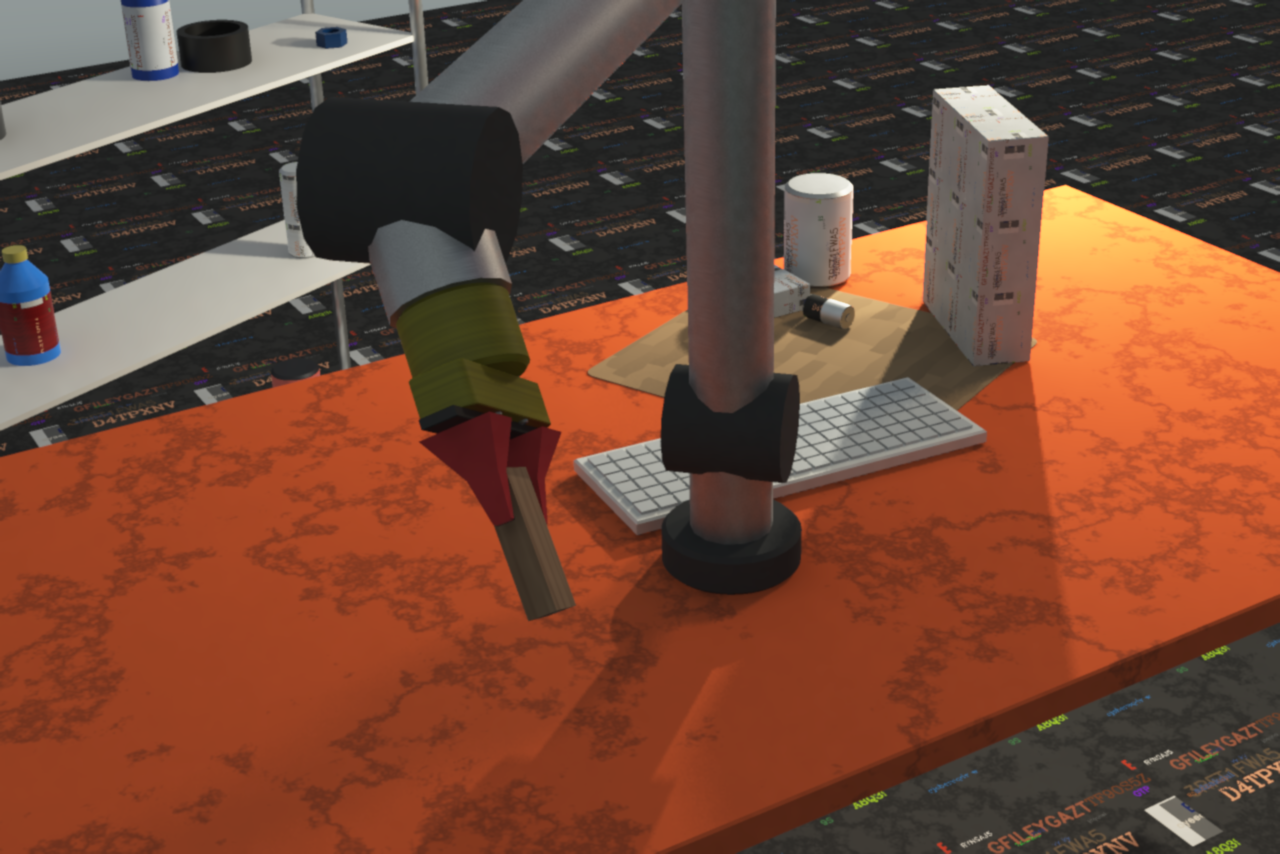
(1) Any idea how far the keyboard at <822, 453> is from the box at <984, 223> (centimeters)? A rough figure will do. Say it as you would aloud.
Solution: Thirty centimetres.
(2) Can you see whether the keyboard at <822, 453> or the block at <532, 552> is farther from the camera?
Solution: The keyboard.
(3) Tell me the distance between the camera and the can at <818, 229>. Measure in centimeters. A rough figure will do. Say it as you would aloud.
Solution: Two hundred centimetres.
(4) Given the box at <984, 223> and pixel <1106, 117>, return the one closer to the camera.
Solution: The box at <984, 223>.
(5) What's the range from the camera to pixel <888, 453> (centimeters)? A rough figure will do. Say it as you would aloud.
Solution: One hundred sixty-six centimetres.
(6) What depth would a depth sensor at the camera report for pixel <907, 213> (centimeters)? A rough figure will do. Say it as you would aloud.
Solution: Four hundred fifty-seven centimetres.
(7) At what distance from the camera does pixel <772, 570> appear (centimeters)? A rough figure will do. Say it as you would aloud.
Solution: One hundred forty-eight centimetres.
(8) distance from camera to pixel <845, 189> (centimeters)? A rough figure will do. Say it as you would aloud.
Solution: Two hundred centimetres.
